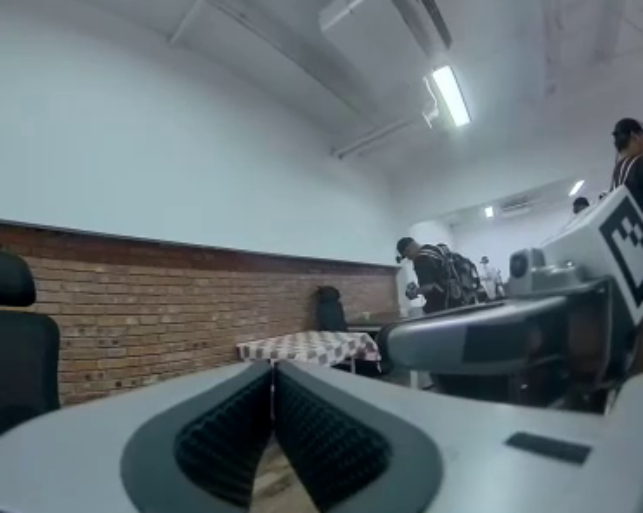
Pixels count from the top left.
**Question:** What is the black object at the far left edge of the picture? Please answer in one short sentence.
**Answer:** It is a black office chair with a headrest.

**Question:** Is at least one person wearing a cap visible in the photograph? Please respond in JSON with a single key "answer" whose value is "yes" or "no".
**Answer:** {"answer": "yes"}

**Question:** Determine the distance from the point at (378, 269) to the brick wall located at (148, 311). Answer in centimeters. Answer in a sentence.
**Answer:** I'd say 323 cm.

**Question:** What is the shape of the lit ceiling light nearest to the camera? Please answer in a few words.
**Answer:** A long, narrow rectangle

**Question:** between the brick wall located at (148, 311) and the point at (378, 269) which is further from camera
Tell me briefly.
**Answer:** Looks like the point at (378, 269).

